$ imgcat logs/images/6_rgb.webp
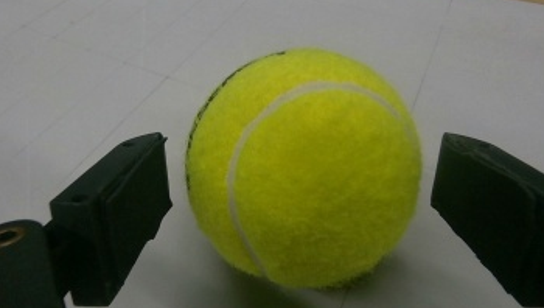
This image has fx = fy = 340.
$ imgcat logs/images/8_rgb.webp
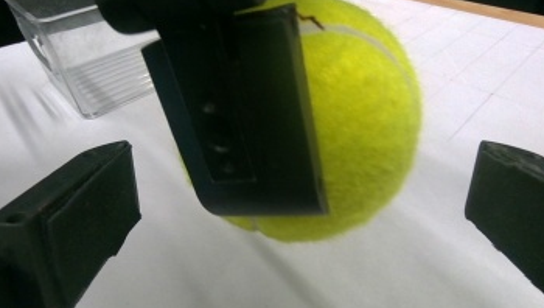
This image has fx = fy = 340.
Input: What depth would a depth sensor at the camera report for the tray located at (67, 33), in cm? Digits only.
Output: 20.1
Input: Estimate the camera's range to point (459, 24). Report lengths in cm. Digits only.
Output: 33.8
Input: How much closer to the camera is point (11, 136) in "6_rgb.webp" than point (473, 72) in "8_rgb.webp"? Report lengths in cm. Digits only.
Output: 10.7
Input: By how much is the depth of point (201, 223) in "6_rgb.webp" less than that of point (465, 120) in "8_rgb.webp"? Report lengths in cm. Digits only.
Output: 13.4
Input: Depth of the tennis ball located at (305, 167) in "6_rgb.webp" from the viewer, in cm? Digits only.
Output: 6.9
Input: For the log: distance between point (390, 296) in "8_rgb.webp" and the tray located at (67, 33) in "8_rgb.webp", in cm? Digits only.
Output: 22.5
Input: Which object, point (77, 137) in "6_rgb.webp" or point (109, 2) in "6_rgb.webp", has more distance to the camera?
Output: point (109, 2) in "6_rgb.webp"
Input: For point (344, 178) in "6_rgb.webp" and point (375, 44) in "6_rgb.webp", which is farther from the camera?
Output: point (375, 44) in "6_rgb.webp"
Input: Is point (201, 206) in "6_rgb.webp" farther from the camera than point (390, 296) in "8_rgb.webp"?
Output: No
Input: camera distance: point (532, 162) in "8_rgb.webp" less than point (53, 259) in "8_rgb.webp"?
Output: No
